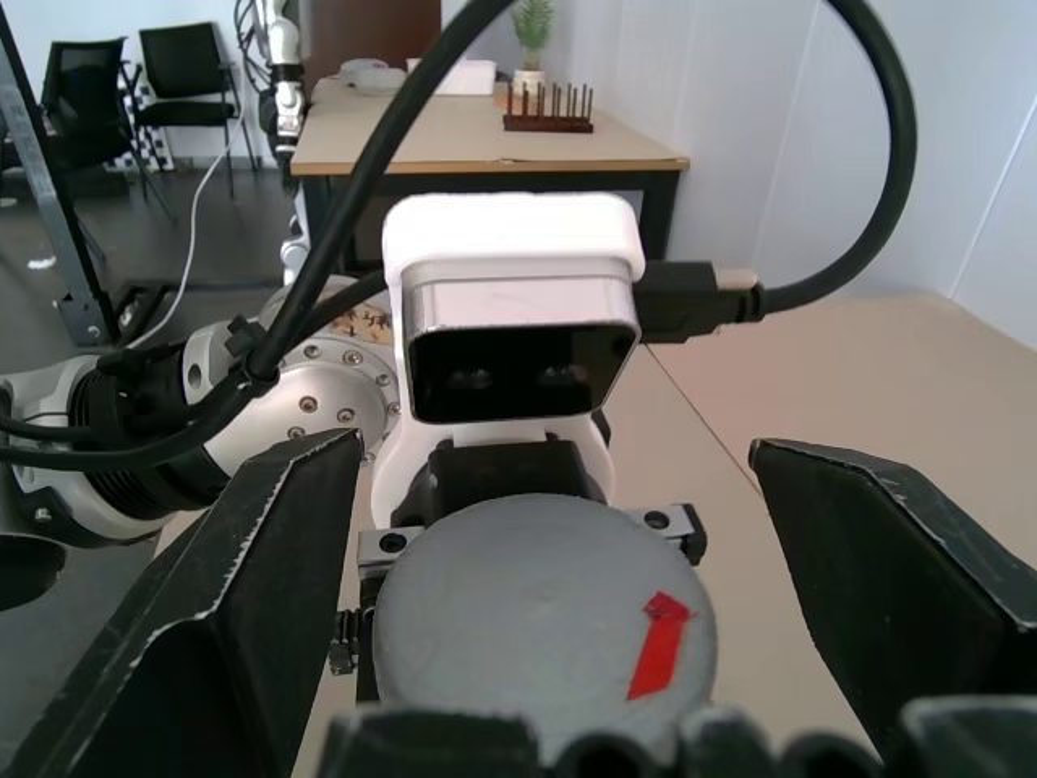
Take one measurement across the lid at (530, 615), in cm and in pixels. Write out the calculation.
Actual span ≈ 4.8 cm
Edge pixels: (393, 568), (713, 680)
Span in pixels = √((713 − 393)² + (680 − 568)²) = 339 px
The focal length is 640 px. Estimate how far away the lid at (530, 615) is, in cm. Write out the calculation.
Depth = focal length × actual span / span in pixels = 640 × 4.8 / 339 = 9.1 cm
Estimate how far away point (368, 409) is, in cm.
22.4
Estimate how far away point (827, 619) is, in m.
0.083
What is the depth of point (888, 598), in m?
0.072
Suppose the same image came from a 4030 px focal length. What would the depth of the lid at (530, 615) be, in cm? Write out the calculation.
Depth = focal length × actual span / span in pixels = 4030 × 4.8 / 339 = 57.1 cm
